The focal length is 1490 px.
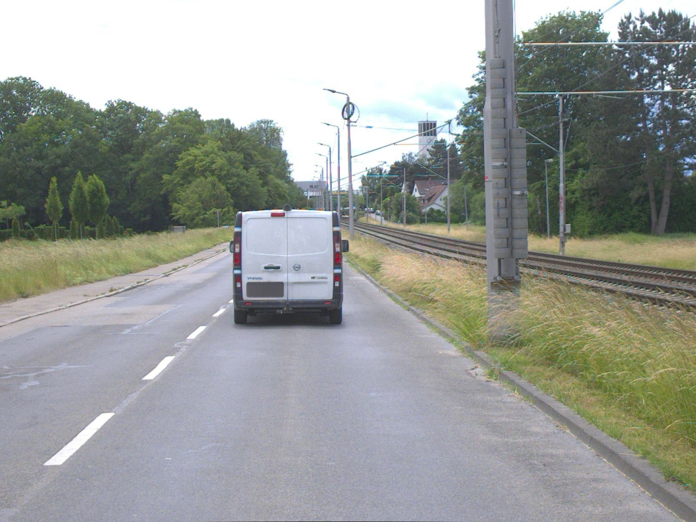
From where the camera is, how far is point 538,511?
8.54 m

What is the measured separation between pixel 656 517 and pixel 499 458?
2469 mm

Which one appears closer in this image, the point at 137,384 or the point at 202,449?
the point at 202,449

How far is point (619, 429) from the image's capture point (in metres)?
11.2

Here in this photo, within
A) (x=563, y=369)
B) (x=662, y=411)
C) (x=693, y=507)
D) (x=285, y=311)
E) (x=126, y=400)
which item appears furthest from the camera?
(x=285, y=311)

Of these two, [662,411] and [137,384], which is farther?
[137,384]

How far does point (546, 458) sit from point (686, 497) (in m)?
2.17

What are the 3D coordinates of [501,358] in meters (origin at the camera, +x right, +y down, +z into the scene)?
(1.82, 1.15, 17.64)

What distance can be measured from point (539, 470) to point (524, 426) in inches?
89.5

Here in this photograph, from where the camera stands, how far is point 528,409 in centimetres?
1348

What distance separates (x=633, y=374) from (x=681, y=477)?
356cm

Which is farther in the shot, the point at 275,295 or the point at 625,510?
the point at 275,295

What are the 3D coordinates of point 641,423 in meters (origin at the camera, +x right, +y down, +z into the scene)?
(2.27, 1.25, 11.55)

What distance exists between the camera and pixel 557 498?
8925mm

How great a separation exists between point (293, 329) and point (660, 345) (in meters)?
15.5

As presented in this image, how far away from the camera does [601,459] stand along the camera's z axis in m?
10.4

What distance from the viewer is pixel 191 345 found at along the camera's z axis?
21.5 m

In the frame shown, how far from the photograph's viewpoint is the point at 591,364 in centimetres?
1355

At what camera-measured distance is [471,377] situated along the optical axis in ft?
54.7

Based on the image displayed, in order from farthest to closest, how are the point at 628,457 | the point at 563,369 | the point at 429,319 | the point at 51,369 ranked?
the point at 429,319 → the point at 51,369 → the point at 563,369 → the point at 628,457

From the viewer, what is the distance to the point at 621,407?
488 inches

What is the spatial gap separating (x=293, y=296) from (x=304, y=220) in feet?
4.07

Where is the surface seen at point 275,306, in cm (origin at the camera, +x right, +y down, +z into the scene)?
(-117, 73, 2393)
